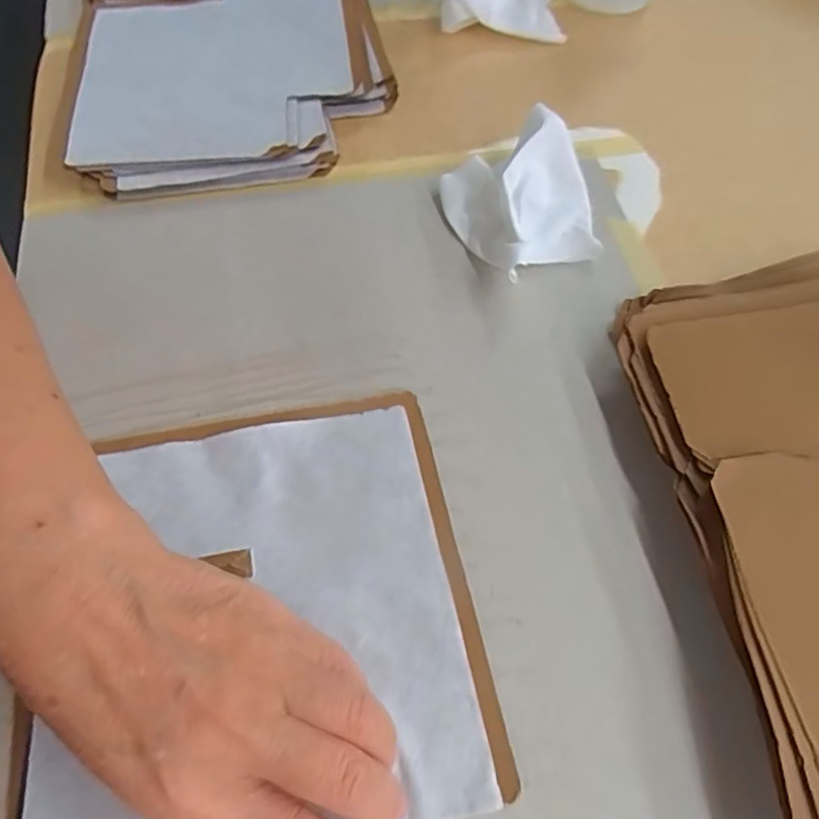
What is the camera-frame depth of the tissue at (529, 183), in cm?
36.3
